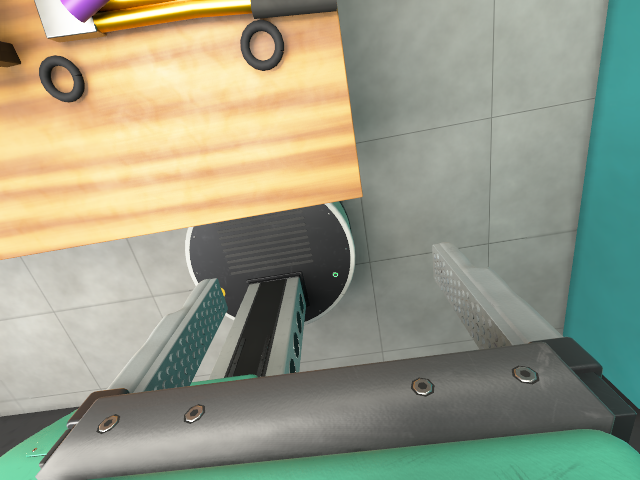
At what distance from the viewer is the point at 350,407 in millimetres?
64

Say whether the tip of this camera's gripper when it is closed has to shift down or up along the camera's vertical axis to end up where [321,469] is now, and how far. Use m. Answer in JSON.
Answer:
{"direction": "down", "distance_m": 0.019}

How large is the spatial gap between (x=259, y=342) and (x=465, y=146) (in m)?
0.994

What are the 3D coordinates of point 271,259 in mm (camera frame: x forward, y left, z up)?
(1049, 163, -66)

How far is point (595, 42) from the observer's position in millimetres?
1028

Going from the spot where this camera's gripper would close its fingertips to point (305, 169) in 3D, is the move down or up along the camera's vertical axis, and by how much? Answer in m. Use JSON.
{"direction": "up", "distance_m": 0.123}

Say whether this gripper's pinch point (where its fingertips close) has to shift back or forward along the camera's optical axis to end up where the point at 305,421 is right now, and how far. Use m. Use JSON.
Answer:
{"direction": "back", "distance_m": 0.101}

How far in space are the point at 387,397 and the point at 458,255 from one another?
0.092 m

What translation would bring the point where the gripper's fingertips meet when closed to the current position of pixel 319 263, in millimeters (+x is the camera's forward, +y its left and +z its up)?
(888, 4, -59)

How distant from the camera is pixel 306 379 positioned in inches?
2.87

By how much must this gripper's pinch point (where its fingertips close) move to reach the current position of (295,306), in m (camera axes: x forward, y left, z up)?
(0.742, 0.074, -0.173)

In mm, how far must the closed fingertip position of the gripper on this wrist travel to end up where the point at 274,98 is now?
340

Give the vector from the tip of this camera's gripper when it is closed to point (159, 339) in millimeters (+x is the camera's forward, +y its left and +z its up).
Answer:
(-43, 65, -19)

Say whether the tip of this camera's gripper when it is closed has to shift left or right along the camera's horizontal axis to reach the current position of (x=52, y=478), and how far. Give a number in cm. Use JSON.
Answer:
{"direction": "left", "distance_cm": 5.6}

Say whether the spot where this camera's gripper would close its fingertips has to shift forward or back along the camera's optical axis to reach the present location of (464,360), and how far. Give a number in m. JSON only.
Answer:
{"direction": "back", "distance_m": 0.094}

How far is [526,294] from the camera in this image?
139.8 cm

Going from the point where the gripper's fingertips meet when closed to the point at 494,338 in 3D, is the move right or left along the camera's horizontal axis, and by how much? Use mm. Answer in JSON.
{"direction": "right", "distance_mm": 52}

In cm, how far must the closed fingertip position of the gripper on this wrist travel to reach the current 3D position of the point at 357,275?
122.9

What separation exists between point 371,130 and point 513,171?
0.570m

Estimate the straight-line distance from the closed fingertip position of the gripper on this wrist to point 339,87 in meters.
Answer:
0.337
